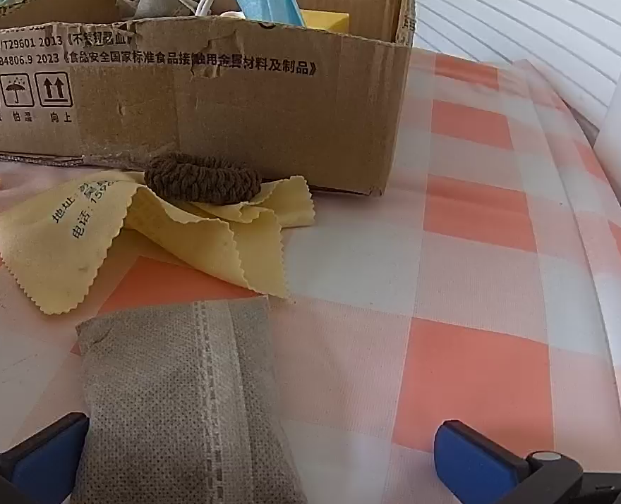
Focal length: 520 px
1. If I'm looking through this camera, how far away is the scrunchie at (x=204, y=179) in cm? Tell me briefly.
Around 21cm.
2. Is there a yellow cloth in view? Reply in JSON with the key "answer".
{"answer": "yes"}
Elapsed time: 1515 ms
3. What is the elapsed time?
The elapsed time is 1515 ms.
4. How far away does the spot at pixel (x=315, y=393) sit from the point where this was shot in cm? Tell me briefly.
Around 16cm.
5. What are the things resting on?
A red and white checked tablecloth
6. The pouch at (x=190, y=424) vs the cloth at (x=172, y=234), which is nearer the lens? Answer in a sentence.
I'd say the pouch.
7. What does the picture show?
A gripper reaches toward a grey-brown fabric pouch on a checked tablecloth, with a yellow cloth, a brown hair tie and a cardboard box behind it.
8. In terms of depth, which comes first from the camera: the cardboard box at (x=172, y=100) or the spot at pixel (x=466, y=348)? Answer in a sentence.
That would be the spot at pixel (x=466, y=348).
